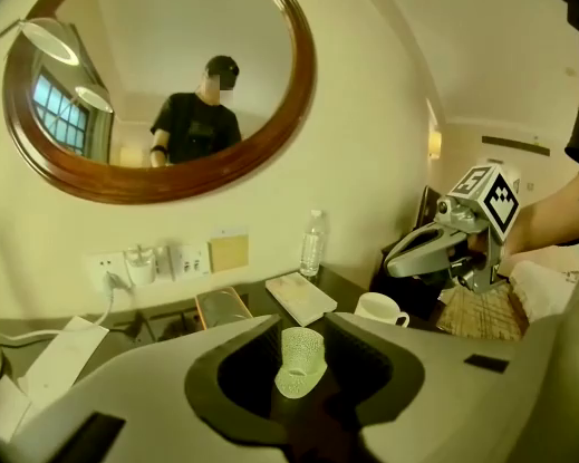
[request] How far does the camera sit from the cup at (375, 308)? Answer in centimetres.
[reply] approx. 30.6 centimetres
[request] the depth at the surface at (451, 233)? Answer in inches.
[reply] approx. 6.1 inches
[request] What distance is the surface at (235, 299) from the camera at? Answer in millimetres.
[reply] approx. 378 millimetres
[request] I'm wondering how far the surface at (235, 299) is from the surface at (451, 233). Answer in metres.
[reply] approx. 0.424 metres
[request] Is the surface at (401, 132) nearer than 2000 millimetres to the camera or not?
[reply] yes
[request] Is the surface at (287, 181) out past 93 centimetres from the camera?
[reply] no
